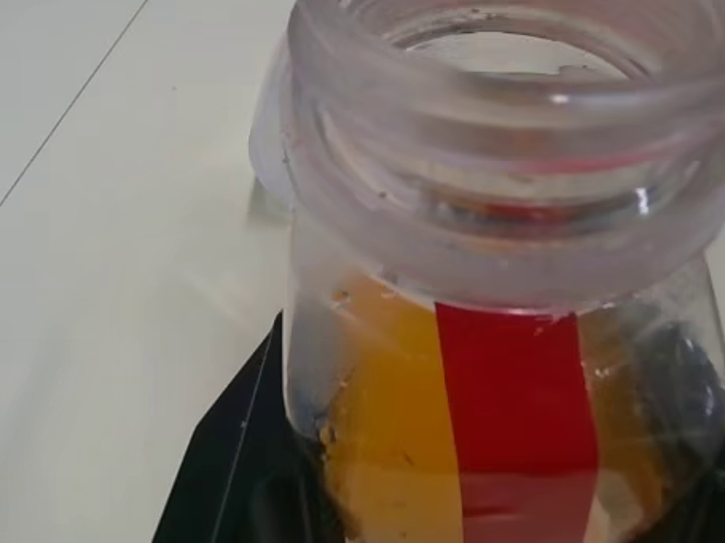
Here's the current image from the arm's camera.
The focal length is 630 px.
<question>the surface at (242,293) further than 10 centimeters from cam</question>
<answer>Yes</answer>
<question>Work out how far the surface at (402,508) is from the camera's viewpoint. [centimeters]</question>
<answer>About 6.4 centimeters</answer>
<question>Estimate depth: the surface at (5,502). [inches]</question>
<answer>About 7.6 inches</answer>
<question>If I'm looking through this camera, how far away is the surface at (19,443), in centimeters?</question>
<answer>About 20.4 centimeters</answer>
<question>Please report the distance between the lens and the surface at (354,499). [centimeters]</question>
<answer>About 6.6 centimeters</answer>
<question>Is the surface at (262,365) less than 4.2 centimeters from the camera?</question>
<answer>No</answer>
